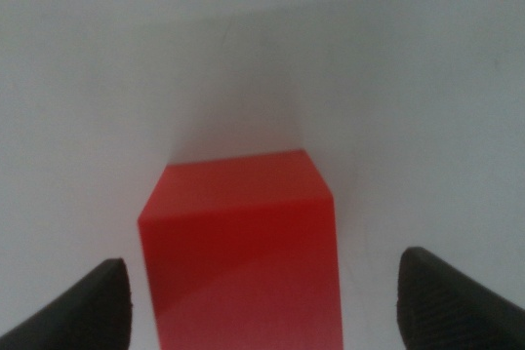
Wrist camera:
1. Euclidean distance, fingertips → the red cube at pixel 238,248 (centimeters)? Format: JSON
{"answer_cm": 1.6}
